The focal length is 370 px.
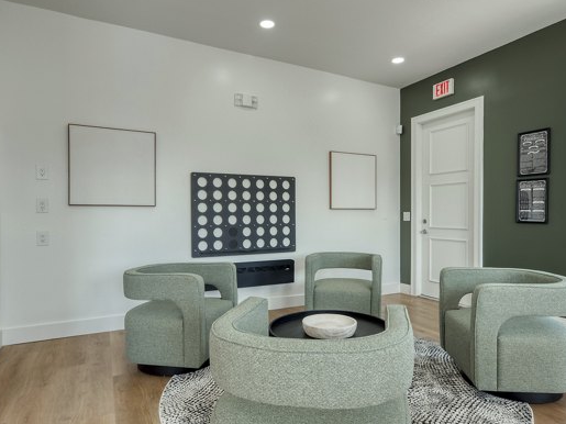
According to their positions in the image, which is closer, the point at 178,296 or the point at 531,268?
the point at 178,296

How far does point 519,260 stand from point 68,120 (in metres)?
4.46

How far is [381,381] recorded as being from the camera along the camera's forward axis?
1042 mm

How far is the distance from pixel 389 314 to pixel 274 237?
109 inches

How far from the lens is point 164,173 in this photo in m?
3.66

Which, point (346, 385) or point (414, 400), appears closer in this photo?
point (346, 385)

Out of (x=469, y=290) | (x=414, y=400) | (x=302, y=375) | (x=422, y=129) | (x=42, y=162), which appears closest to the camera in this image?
(x=302, y=375)

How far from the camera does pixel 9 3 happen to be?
310 centimetres

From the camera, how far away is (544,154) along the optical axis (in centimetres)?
344

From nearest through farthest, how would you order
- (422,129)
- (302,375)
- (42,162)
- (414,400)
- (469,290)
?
1. (302,375)
2. (414,400)
3. (469,290)
4. (42,162)
5. (422,129)

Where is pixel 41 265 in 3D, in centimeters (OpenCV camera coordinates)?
(-208, 46, 320)

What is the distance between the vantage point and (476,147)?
408cm

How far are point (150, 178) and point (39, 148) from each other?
36.4 inches

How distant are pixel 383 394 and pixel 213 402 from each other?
4.40 ft

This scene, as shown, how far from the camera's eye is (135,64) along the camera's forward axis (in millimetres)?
3547

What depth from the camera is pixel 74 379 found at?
2445 mm

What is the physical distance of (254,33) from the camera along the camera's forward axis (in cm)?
360

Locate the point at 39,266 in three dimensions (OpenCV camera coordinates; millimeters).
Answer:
(-2096, 468, 3190)

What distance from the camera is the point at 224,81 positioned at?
396 cm

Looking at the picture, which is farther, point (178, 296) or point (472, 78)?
point (472, 78)

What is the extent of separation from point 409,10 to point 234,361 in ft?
10.7

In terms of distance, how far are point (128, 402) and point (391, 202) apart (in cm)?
393

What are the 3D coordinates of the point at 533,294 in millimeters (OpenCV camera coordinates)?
(1336, 442, 1956)
